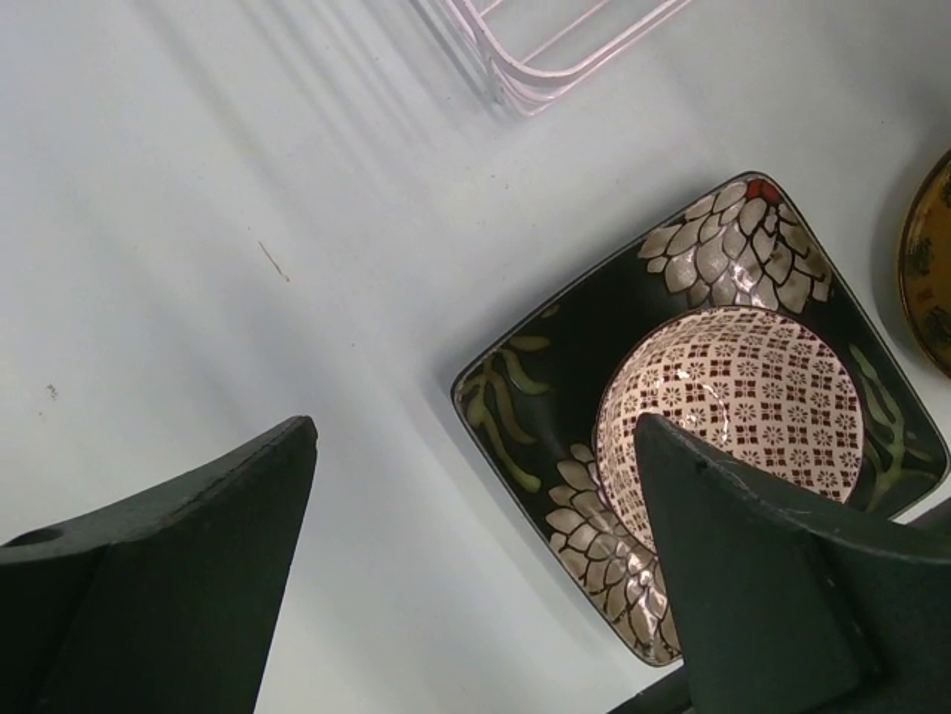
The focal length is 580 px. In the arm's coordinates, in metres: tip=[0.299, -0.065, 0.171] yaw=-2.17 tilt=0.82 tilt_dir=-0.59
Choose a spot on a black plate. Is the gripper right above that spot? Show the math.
Black plate: pixel (520, 403)
Going straight down, the gripper lands at: (478, 380)
Offset right in the picture ≈ 0.021 m
Offset up in the picture ≈ -0.013 m
Picture right, in the arm's axes = (cos(yaw), sin(yaw)) = (cos(-2.17), sin(-2.17)) = (-0.564, -0.826)
Picture up, in the arm's axes = (-sin(yaw), cos(yaw)) = (0.826, -0.564)
Move = offset right * picture right + offset up * picture up = 0.021 * (-0.564, -0.826) + (-0.013) * (0.826, -0.564) = (-0.023, -0.010) m
New position = tip + move = (0.299, -0.065) + (-0.023, -0.010) = (0.276, -0.075) m
Distance to move = sqrt((-0.023)^2 + (-0.010)^2) = 0.025 m
Lined up (within 0.02 m)? 0.025 >= 0.02, so no
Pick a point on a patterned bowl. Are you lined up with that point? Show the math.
Patterned bowl: pixel (736, 393)
Going straight down, the gripper lands at: (478, 380)
Offset right in the picture ≈ 0.126 m
Offset up in the picture ≈ -0.006 m
Picture right, in the arm's axes = (cos(yaw), sin(yaw)) = (cos(-2.17), sin(-2.17)) = (-0.564, -0.826)
Picture up, in the arm's axes = (-sin(yaw), cos(yaw)) = (0.826, -0.564)
Move = offset right * picture right + offset up * picture up = 0.126 * (-0.564, -0.826) + (-0.006) * (0.826, -0.564) = (-0.076, -0.101) m
New position = tip + move = (0.299, -0.065) + (-0.076, -0.101) = (0.223, -0.166) m
Distance to move = sqrt((-0.076)^2 + (-0.101)^2) = 0.126 m
Lined up (within 0.02 m)? 0.126 >= 0.02, so no
